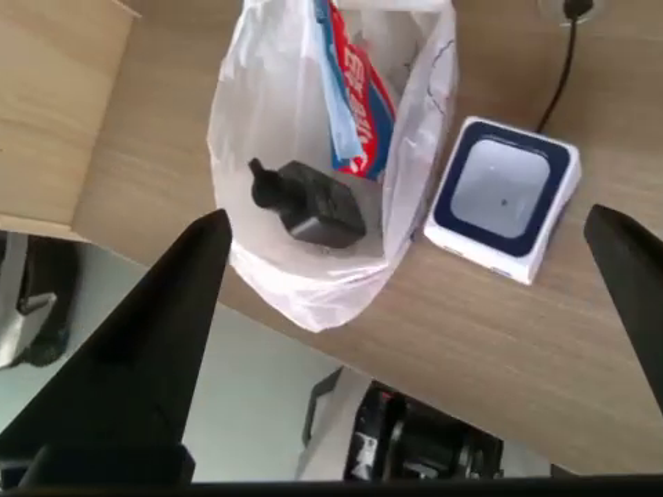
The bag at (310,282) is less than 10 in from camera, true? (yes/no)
no
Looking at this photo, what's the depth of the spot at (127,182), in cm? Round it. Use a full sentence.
The camera sees the spot at (127,182) at a depth of 64 cm.
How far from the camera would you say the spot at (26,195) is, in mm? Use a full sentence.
Along the camera's viewing axis, the spot at (26,195) is 642 mm out.
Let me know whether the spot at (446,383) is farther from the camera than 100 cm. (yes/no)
no
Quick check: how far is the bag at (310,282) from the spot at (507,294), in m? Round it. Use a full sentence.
The direct distance between the bag at (310,282) and the spot at (507,294) works out to 0.17 m.
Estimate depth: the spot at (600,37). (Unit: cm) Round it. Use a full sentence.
Along the camera's viewing axis, the spot at (600,37) is 37 cm out.
